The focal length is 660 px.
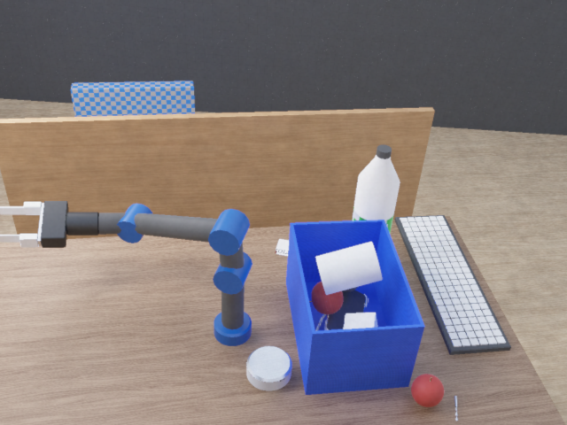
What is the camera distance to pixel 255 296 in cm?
142.0

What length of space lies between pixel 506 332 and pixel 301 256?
46.1 cm

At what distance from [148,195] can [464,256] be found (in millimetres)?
848

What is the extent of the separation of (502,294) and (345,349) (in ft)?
6.050

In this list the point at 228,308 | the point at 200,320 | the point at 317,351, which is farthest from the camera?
the point at 200,320

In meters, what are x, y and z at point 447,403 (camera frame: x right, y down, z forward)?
(0.308, 0.358, 1.222)

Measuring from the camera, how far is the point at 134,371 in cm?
125.0

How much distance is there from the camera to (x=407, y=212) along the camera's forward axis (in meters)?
1.977

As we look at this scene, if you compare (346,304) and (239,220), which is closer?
(239,220)

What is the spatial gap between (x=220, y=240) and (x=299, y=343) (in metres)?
0.286

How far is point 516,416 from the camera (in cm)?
120.5

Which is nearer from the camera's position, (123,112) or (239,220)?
(239,220)

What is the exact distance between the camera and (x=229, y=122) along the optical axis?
1.693m

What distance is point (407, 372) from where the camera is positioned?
1219mm

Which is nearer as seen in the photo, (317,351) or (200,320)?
(317,351)

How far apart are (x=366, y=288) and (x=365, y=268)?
0.784ft

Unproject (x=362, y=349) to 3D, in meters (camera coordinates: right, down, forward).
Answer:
(0.141, 0.243, 1.161)

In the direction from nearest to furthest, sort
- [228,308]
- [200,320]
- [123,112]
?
[228,308], [200,320], [123,112]

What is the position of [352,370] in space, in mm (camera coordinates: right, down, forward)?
(125, 289, 1195)

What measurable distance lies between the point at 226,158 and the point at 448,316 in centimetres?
72.9

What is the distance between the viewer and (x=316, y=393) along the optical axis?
1.225m

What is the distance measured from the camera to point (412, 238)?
1572 mm

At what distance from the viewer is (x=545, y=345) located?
101.47 inches
